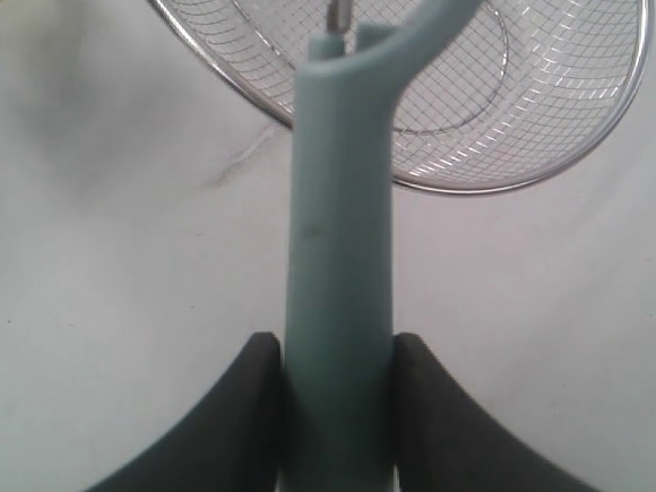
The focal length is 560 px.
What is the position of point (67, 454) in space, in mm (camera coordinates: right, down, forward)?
(-127, 101, 278)

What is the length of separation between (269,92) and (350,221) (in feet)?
0.724

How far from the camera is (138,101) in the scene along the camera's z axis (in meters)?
0.298

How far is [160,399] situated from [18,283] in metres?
0.092

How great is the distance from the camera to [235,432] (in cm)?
8.0

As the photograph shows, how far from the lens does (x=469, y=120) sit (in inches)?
12.28

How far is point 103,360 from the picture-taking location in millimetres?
284

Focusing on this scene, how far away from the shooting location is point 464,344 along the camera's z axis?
0.303 metres

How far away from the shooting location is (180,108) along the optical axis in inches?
11.81

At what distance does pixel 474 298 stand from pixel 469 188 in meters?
0.082

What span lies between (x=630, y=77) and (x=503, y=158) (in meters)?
0.066

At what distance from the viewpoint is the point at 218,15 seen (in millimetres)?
307

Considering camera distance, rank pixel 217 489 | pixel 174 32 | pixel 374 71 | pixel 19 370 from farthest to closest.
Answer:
1. pixel 19 370
2. pixel 174 32
3. pixel 374 71
4. pixel 217 489

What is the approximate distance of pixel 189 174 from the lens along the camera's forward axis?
29.7 cm

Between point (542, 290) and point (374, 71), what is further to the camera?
point (542, 290)

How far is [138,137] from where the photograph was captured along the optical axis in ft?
0.972

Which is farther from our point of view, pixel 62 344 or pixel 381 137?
pixel 62 344

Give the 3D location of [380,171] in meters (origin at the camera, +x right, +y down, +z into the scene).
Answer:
(0.010, -0.014, 0.105)

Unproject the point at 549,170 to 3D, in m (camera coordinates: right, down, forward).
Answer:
(0.098, -0.034, 0.246)

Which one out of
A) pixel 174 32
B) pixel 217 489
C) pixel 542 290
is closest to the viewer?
pixel 217 489

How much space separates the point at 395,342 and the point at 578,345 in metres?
0.236

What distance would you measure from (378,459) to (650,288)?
0.275 m

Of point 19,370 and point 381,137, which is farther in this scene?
point 19,370
